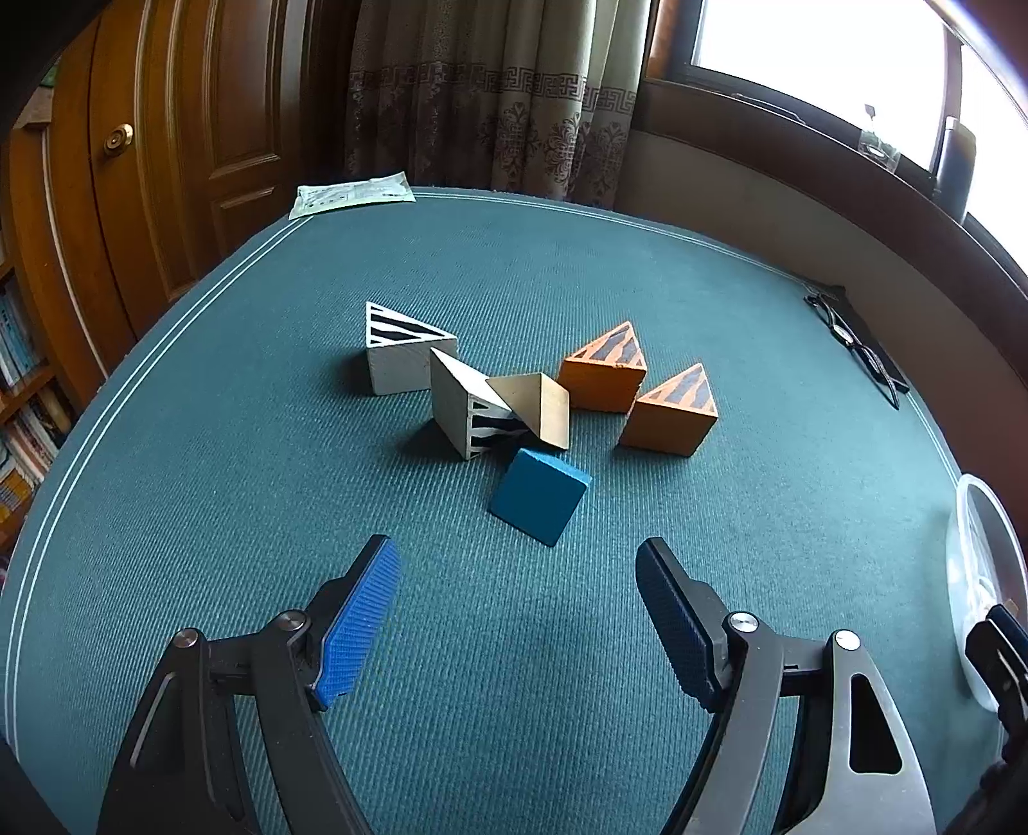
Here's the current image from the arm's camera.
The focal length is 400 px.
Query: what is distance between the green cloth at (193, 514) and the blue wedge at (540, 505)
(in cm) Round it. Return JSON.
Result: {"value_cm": 15}
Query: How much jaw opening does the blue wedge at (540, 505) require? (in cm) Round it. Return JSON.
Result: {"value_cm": 3}
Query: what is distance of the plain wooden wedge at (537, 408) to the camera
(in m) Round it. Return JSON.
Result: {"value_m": 0.15}
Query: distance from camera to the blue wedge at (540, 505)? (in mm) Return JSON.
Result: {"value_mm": 143}
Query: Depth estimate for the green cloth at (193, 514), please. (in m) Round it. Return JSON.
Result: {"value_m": 0.13}
